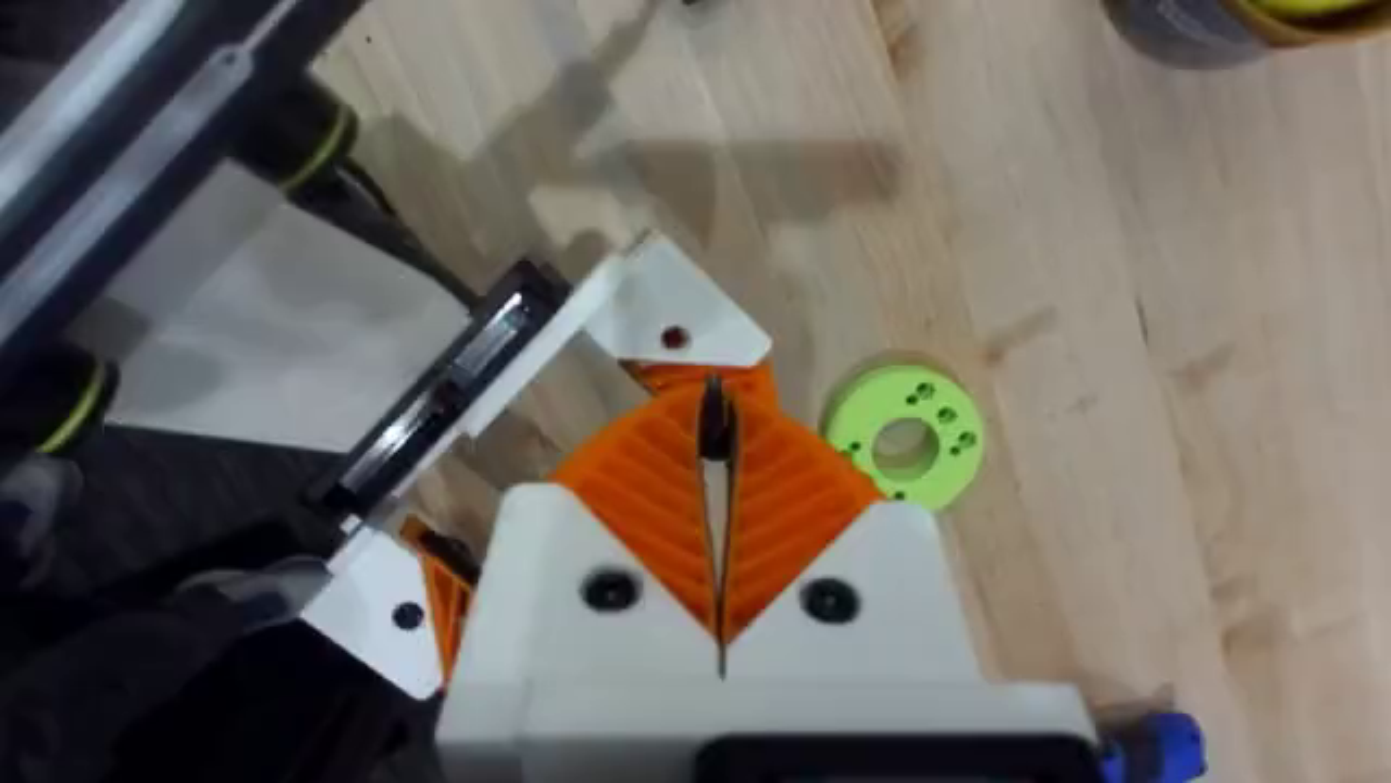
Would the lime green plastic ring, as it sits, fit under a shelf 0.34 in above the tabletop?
nope
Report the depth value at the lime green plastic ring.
18 in
